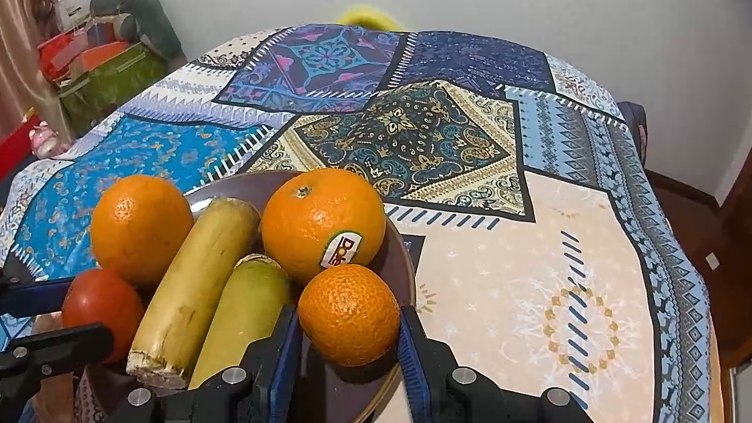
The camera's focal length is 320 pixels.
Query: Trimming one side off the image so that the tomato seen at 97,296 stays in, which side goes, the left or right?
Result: right
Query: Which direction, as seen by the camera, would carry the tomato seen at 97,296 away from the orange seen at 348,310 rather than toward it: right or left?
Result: left
